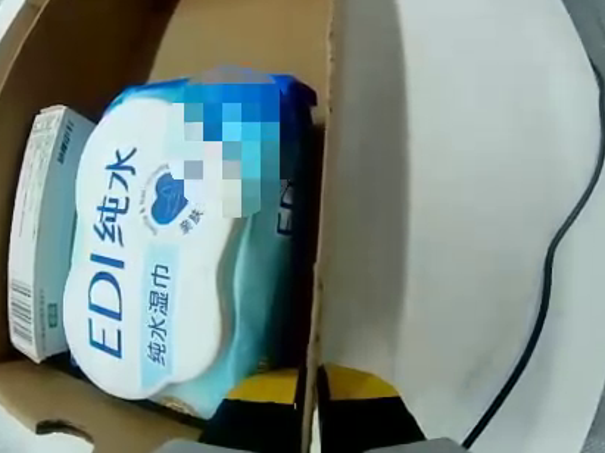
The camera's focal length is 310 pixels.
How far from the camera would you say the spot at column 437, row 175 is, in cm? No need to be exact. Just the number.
14
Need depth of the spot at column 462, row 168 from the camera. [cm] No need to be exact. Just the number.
13
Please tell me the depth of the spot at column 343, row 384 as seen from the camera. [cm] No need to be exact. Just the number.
8
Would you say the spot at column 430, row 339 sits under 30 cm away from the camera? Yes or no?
yes
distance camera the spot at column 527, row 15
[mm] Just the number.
136
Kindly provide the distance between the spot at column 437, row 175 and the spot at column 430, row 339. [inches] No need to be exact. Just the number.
3
